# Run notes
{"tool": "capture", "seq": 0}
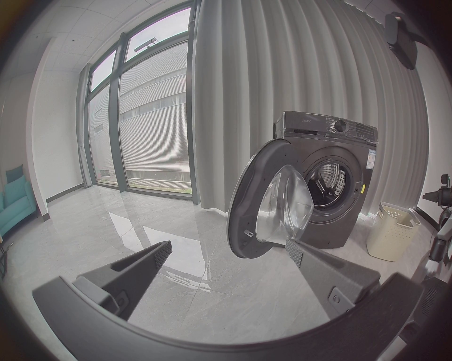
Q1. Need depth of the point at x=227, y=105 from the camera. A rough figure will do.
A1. roughly 88 centimeters

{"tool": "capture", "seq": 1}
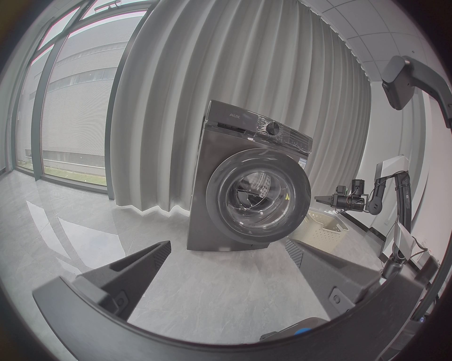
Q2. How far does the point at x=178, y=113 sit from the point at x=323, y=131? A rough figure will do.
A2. roughly 143 centimeters

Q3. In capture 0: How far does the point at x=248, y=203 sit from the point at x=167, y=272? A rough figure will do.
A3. roughly 69 centimeters

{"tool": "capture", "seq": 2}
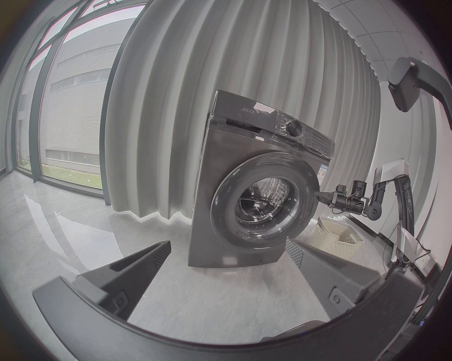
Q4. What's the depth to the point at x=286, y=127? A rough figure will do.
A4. roughly 38 centimeters

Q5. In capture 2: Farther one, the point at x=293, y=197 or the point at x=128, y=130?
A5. the point at x=128, y=130

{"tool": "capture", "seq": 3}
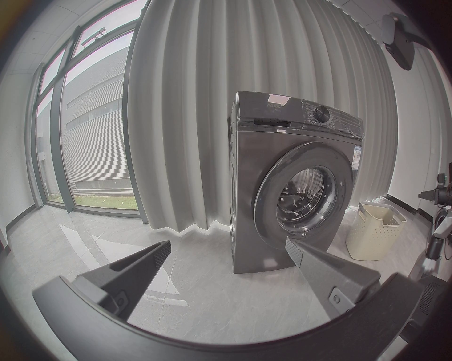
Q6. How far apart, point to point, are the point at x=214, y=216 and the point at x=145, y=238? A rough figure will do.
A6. roughly 60 centimeters

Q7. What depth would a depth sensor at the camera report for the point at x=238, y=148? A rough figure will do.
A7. roughly 36 centimeters

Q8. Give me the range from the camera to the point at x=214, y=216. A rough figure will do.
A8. roughly 98 centimeters

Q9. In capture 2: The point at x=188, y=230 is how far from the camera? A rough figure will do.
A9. roughly 86 centimeters

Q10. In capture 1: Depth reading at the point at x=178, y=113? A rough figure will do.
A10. roughly 72 centimeters

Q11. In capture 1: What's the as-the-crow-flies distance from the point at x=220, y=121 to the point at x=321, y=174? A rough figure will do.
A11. roughly 150 centimeters

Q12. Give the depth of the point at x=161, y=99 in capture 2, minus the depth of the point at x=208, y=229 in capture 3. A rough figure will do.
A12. -35 centimeters

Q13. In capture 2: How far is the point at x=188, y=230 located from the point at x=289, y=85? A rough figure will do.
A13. roughly 137 centimeters

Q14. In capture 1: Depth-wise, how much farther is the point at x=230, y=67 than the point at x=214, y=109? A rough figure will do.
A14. roughly 27 centimeters

